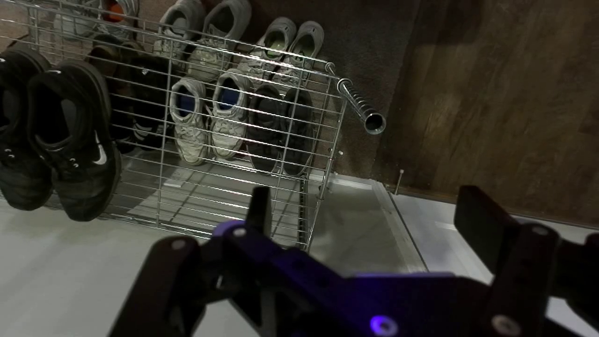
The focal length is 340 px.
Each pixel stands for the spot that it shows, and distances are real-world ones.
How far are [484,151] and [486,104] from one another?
0.572 ft

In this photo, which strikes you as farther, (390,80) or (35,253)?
(390,80)

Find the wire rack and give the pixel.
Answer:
(361, 103)

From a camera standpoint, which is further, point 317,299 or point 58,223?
point 58,223

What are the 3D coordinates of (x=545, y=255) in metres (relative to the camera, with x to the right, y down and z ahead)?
(0.069, 0.024, 0.097)

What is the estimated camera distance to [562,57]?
1.09 m

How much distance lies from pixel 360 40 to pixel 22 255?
952 mm

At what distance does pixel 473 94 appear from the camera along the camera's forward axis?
45.57 inches

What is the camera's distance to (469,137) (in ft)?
4.00

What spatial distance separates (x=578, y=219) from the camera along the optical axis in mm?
1327

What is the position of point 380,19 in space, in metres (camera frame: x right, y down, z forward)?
(0.228, -0.435, 0.994)

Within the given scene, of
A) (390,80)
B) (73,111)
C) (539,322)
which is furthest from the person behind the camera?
(390,80)

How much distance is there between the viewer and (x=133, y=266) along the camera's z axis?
651 millimetres

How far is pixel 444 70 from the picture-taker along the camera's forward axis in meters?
1.13

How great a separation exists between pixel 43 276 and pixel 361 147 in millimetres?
954

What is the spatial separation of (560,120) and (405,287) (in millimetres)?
1397

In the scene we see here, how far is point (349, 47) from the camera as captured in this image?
1.02m

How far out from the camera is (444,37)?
108.0 cm
